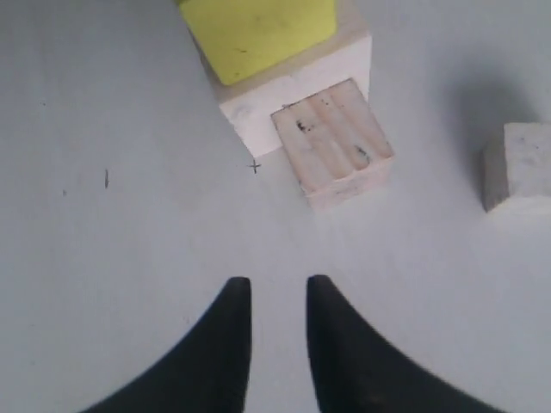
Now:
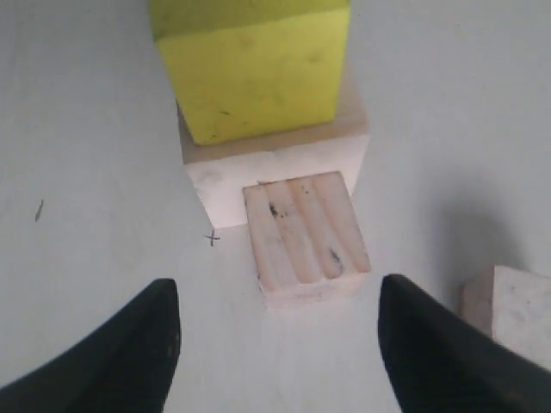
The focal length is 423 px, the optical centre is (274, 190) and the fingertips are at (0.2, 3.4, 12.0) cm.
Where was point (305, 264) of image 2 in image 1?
[336, 163]
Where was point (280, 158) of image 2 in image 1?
[297, 80]
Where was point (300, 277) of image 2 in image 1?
[335, 174]
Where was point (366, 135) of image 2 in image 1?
[368, 37]
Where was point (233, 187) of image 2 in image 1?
[263, 115]
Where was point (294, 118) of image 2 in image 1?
[301, 40]
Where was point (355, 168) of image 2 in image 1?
[366, 71]
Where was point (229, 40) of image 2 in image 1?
out of view
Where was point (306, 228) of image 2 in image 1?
[332, 134]
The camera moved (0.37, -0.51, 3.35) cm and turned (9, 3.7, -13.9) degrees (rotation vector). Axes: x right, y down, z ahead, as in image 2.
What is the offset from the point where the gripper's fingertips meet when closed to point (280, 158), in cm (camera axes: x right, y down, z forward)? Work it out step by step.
Same point in image 1: (297, 80)
Lens distortion: small
Without the rotation = (297, 80) rotated by (-9, -3.7, 13.9) degrees = (287, 153)
Disparity in x = 287 - 280 = 7 px, too small to triangulate
Estimated depth ≈ 18.4 cm
Right of the camera = (x - centre x) * depth / focal length = (280 - 274) * 18.4 / 423 = 0.3 cm
Down from the camera = (y - centre y) * depth / focal length = (158 - 190) * 18.4 / 423 = -1.4 cm
From the fingertips = (right, down, depth) - fingertips = (0.3, -1.4, 18.4) - (0.2, 3.4, 12.0) = (0.1, -4.8, 6.4) cm
Between the fingers? no
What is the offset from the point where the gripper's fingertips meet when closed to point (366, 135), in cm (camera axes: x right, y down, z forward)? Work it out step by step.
Same point in image 1: (368, 37)
Lens distortion: small
Without the rotation = (368, 37) rotated by (-9, -3.7, 13.9) degrees = (361, 132)
Disparity in x = 361 - 366 = -5 px, too small to triangulate
Estimated depth ≈ 17.9 cm
Right of the camera = (x - centre x) * depth / focal length = (366 - 274) * 17.9 / 423 = 3.9 cm
Down from the camera = (y - centre y) * depth / focal length = (135 - 190) * 17.9 / 423 = -2.3 cm
From the fingertips = (right, down, depth) - fingertips = (3.9, -2.3, 17.9) - (0.2, 3.4, 12.0) = (3.7, -5.7, 5.9) cm
Between the fingers? no
